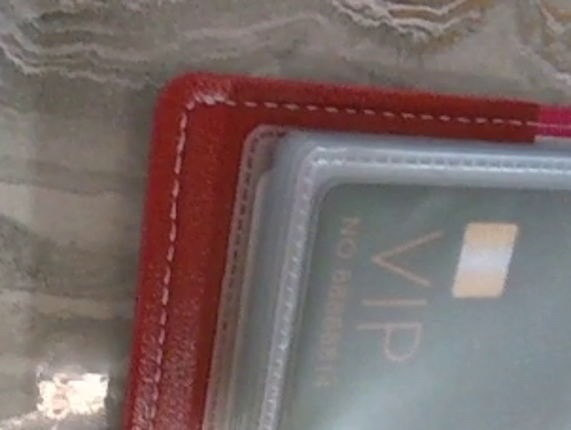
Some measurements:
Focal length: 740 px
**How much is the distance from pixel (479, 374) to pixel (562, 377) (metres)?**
0.016 metres

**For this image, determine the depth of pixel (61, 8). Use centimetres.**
9.1 centimetres

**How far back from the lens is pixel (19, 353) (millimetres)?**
101 millimetres

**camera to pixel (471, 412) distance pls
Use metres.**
0.115 metres

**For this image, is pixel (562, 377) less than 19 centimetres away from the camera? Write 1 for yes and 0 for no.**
1

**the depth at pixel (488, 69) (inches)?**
4.6 inches

